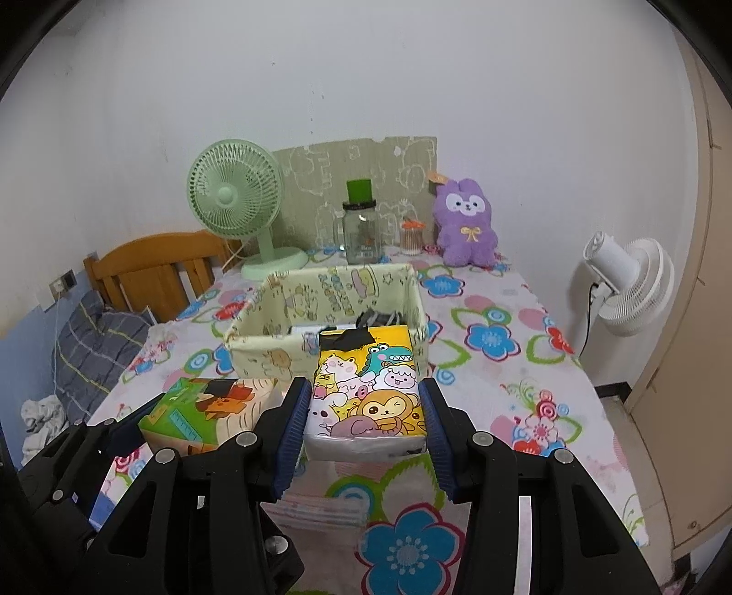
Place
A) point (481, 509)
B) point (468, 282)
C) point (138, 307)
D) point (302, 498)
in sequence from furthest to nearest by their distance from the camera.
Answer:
point (138, 307) > point (468, 282) > point (302, 498) > point (481, 509)

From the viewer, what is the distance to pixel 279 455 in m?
0.071

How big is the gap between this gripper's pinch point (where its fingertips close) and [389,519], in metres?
0.142

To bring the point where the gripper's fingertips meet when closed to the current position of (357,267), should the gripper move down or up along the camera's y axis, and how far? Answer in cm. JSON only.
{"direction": "up", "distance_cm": 9.7}

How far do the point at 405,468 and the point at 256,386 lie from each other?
0.164 metres

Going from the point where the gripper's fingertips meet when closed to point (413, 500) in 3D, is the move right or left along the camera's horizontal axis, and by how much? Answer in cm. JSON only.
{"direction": "right", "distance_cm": 4.1}

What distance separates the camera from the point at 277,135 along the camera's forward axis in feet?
1.936

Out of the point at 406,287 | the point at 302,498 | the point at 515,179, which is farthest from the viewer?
the point at 515,179

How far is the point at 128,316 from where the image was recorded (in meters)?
0.805

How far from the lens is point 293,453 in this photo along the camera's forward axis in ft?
0.272

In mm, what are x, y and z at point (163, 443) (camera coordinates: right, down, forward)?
(-100, 65, 103)

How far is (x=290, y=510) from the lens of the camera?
0.632 feet

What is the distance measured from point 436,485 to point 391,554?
7.3 centimetres

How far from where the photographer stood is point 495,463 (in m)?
0.063

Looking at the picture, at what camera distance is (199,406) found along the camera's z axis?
0.117 m

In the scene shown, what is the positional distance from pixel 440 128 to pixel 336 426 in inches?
26.90

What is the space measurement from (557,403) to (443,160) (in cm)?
57.9

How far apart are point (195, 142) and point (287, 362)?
76.4cm

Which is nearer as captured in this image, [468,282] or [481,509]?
[481,509]

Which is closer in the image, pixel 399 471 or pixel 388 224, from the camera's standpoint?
pixel 399 471

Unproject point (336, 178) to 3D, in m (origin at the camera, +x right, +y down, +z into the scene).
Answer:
(-0.067, -0.338, 0.645)

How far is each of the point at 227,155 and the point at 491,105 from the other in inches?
23.70

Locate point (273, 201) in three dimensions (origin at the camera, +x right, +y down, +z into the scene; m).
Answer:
(-0.176, -0.219, 0.502)

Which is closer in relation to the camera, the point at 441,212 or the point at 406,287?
the point at 406,287

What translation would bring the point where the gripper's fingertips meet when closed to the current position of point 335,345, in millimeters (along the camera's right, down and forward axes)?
(-16, -20, 16)

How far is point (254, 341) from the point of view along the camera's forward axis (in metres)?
0.243

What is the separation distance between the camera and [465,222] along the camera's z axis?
0.547 meters
